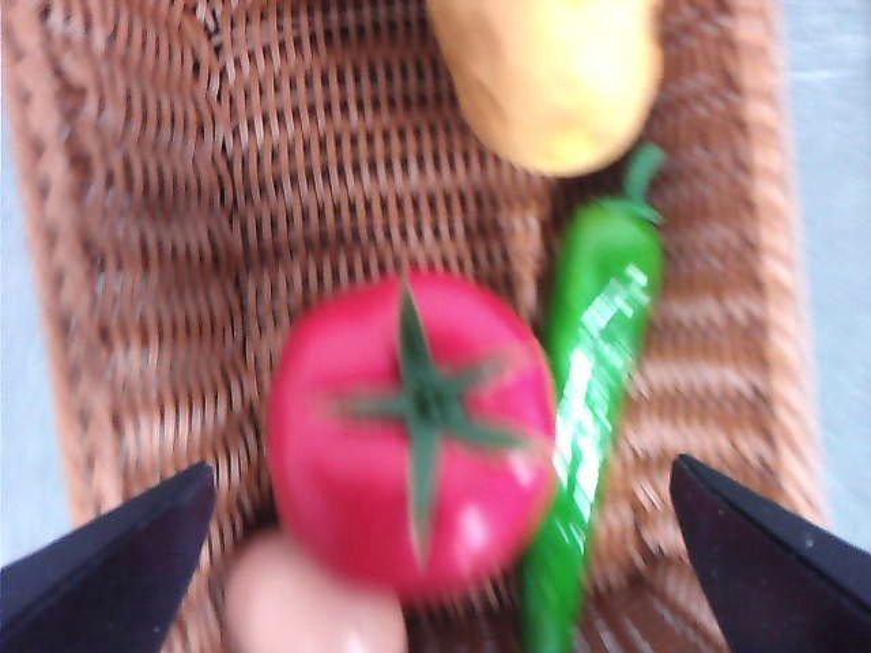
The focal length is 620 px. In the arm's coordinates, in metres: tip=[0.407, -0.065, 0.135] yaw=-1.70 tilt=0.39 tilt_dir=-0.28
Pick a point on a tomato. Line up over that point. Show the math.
Tomato: pixel (408, 430)
Going straight down, the gripper lands at: (444, 456)
Offset right in the picture ≈ -0.009 m
Offset up in the picture ≈ 0.006 m
Picture right, in the arm's axes = (cos(yaw), sin(yaw)) = (cos(-1.70), sin(-1.70)) = (-0.129, -0.992)
Picture up, in the arm's axes = (-sin(yaw), cos(yaw)) = (0.992, -0.129)
Move = offset right × picture right + offset up × picture up = -0.009 × (-0.129, -0.992) + 0.006 × (0.992, -0.129) = (0.007, 0.008) m
Target = tip + move = (0.407, -0.065) + (0.007, 0.008) = (0.414, -0.057) m
Distance to move = √(0.007² + 0.008²) = 0.011 m
Lined up already (within 0.02 m)? 0.011 < 0.02, so yes
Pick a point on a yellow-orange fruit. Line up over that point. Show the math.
Yellow-orange fruit: pixel (551, 74)
Going straight down, the gripper lands at: (444, 456)
Offset right in the picture ≈ 0.031 m
Offset up in the picture ≈ 0.099 m
Picture right, in the arm's axes = (cos(yaw), sin(yaw)) = (cos(-1.70), sin(-1.70)) = (-0.129, -0.992)
Picture up, in the arm's axes = (-sin(yaw), cos(yaw)) = (0.992, -0.129)
Move = offset right × picture right + offset up × picture up = 0.031 × (-0.129, -0.992) + 0.099 × (0.992, -0.129) = (0.094, -0.044) m
Target = tip + move = (0.407, -0.065) + (0.094, -0.044) = (0.501, -0.109) m
Distance to move = √(0.094² + (-0.044)²) = 0.104 m
Lined up already (within 0.02 m)? 0.104 ≥ 0.02, so no
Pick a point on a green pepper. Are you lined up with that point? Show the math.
Green pepper: pixel (592, 395)
Going straight down, the gripper lands at: (444, 456)
Offset right in the picture ≈ 0.049 m
Offset up in the picture ≈ 0.010 m
Picture right, in the arm's axes = (cos(yaw), sin(yaw)) = (cos(-1.70), sin(-1.70)) = (-0.129, -0.992)
Picture up, in the arm's axes = (-sin(yaw), cos(yaw)) = (0.992, -0.129)
Move = offset right × picture right + offset up × picture up = 0.049 × (-0.129, -0.992) + 0.010 × (0.992, -0.129) = (0.004, -0.050) m
Target = tip + move = (0.407, -0.065) + (0.004, -0.050) = (0.411, -0.115) m
Distance to move = √(0.004² + (-0.050)²) = 0.050 m
Lined up (within 0.02 m)? 0.050 ≥ 0.02, so no
